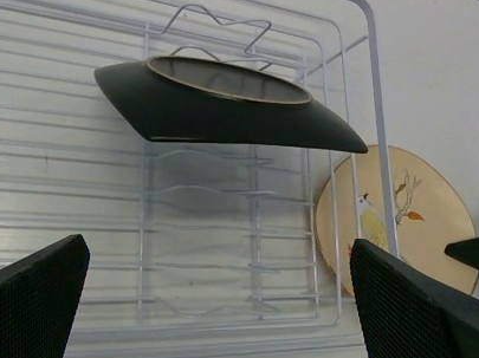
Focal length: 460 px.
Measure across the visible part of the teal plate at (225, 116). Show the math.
Real size ~ 16.2 cm
Edge pixels: (104, 95), (326, 108)
Size in pixels = sqrt((326 - 104)**2 + (108 - 95)**2) = 222 px
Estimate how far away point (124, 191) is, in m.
0.405
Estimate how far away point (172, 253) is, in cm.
41.1
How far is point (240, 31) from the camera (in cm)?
49.2
